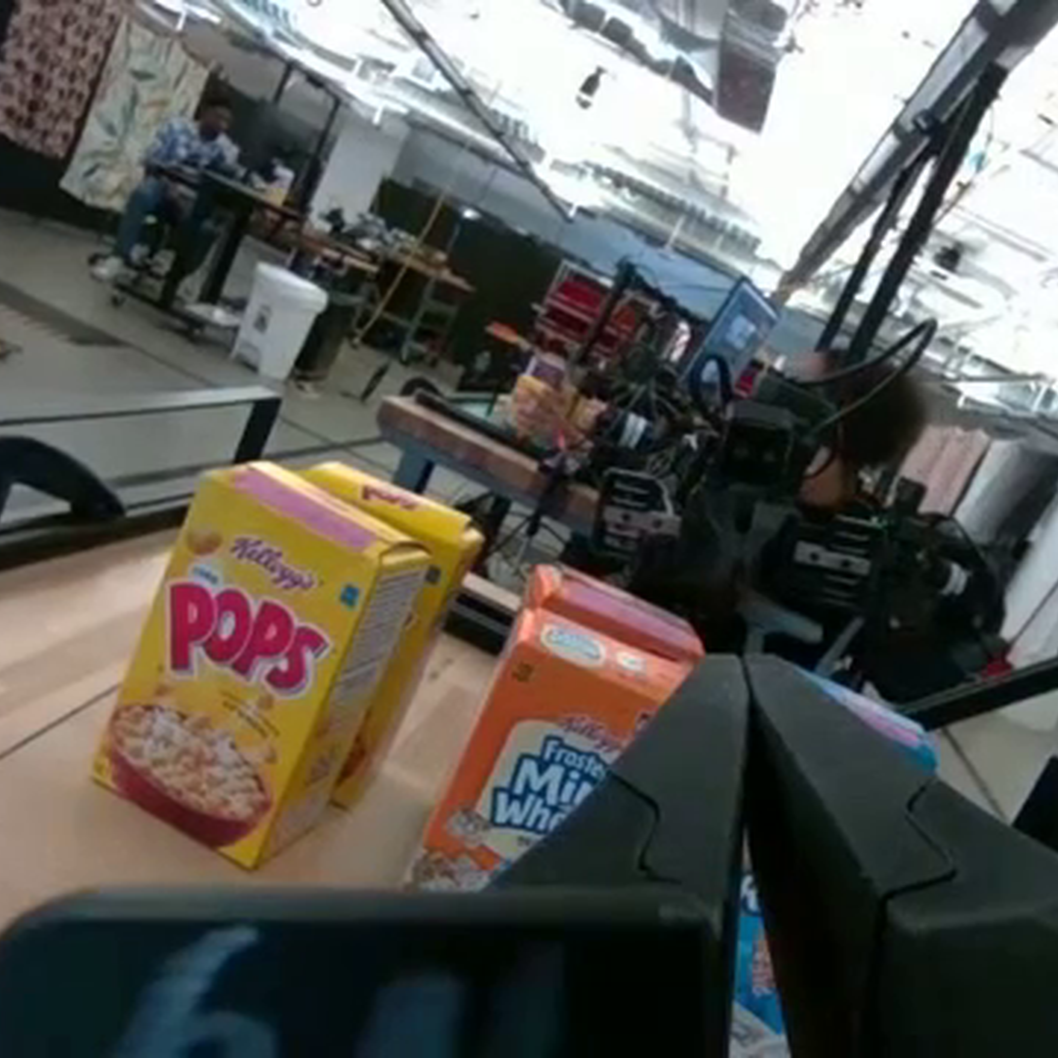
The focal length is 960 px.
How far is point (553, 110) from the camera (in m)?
5.014
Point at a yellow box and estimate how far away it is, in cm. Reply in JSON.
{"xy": [295, 574], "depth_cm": 32.1}
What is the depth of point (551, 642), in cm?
30.9
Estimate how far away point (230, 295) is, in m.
5.745
